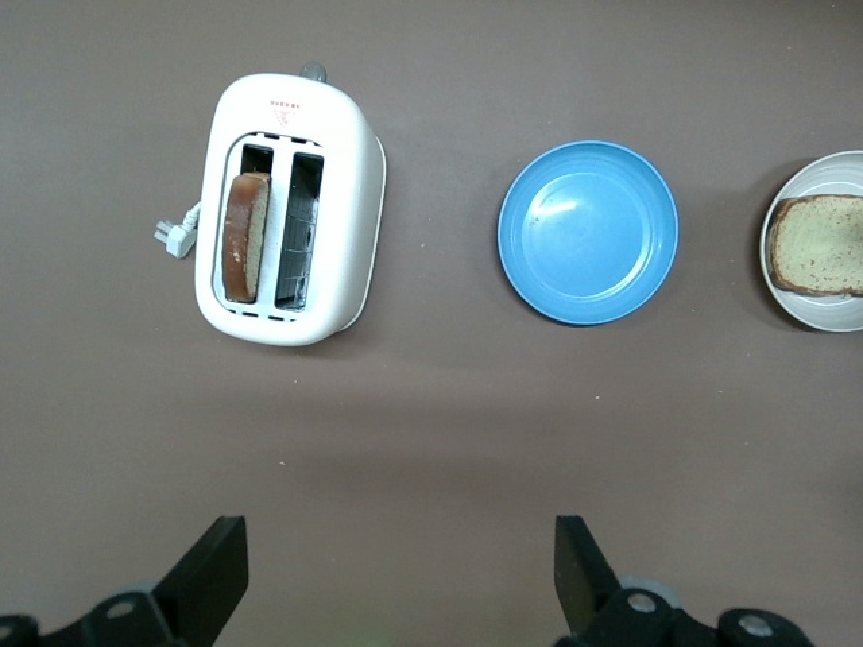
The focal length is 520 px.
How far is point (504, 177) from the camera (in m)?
0.585
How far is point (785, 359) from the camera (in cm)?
61.3
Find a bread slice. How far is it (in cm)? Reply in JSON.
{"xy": [816, 229], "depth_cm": 57.1}
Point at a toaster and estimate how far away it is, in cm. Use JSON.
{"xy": [289, 134], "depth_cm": 42.1}
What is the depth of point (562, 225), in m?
0.584
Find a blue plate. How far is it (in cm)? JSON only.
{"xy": [588, 214], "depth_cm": 58.2}
